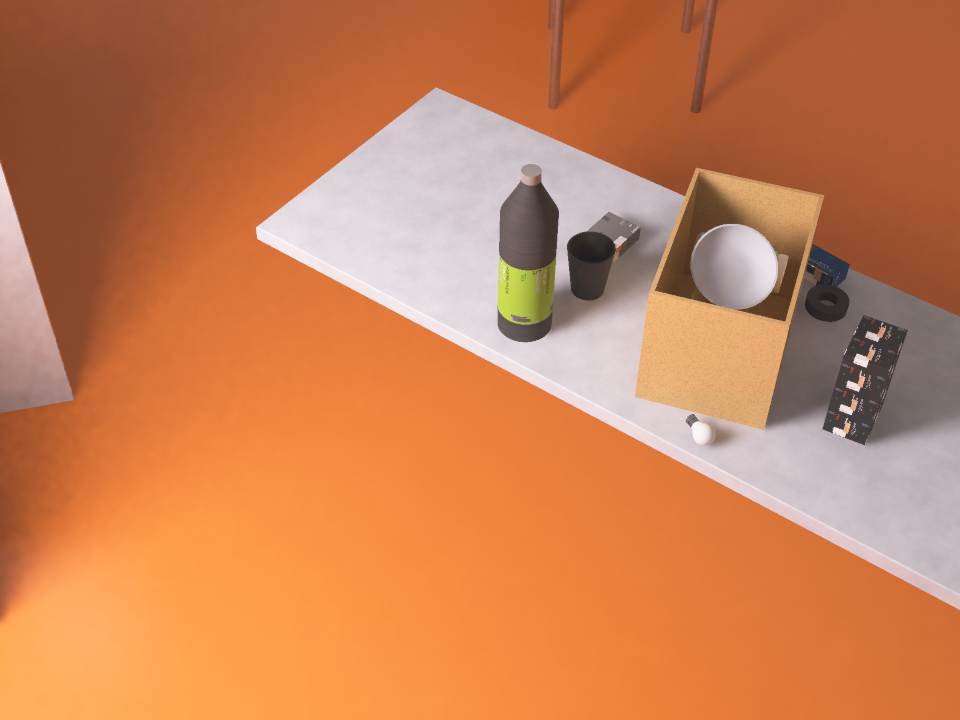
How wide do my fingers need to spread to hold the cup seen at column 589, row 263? 0.07 metres
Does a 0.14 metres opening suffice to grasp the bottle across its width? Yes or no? Yes
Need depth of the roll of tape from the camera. 2.23 metres
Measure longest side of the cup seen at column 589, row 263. 0.11 metres
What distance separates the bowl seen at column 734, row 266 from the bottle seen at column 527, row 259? 0.31 metres
